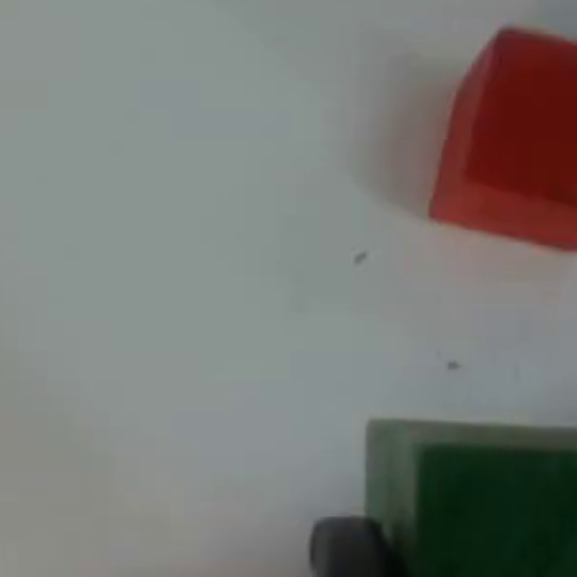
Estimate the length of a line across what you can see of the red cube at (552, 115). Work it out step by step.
Actual size ≈ 6.3 cm
Endpoints: (525, 240), (570, 39)
Size in the image = √((570 − 525)² + (240 − 39)²) = 206 px
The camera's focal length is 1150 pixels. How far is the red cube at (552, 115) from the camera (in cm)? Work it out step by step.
Depth = focal length × actual size / size in the image = 1150 × 6.3 / 206 = 35.2 cm
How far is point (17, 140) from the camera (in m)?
0.381
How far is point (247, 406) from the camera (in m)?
0.363
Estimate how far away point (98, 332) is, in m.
0.368
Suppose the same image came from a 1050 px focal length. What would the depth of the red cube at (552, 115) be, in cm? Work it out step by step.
Depth = focal length × actual size / size in the image = 1050 × 6.3 / 206 = 32.1 cm
